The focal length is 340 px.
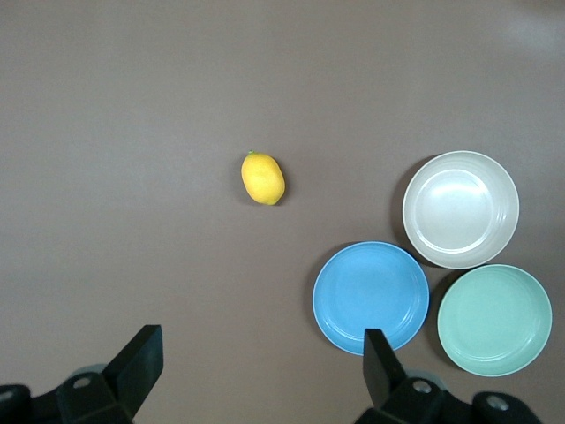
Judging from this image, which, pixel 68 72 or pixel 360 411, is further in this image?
pixel 360 411

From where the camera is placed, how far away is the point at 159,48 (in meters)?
0.57

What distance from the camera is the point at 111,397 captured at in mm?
96

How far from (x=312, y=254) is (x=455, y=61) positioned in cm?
41.0

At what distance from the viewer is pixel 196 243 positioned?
59.2 cm

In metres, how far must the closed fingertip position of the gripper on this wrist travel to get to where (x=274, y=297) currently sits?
0.44

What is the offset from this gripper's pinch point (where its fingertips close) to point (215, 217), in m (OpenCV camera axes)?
(-0.109, -0.059, 0.425)

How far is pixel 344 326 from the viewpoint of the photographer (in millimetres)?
597

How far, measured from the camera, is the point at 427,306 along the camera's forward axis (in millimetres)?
579

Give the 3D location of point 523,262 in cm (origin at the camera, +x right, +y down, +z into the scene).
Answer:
(42.3, 8.3, 60.1)

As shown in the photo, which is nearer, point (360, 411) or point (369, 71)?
point (369, 71)

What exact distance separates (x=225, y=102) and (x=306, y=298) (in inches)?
14.35

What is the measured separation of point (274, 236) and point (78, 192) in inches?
13.59

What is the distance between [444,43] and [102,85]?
1.907 ft

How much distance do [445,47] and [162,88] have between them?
483 mm

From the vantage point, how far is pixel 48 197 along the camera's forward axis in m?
0.58

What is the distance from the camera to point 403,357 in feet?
2.00

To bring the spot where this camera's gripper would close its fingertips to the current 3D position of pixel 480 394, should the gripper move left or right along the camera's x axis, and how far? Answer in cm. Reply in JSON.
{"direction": "right", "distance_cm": 6.9}

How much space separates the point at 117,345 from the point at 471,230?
653 mm

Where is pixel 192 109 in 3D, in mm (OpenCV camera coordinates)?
(-156, -179, 576)

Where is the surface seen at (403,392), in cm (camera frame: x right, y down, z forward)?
(3.6, 5.4, 10.3)

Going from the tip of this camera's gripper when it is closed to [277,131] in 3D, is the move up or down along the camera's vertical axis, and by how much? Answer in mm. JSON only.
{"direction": "up", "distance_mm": 206}

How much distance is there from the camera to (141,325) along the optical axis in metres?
0.60

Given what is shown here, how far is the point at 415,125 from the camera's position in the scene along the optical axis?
58.3cm
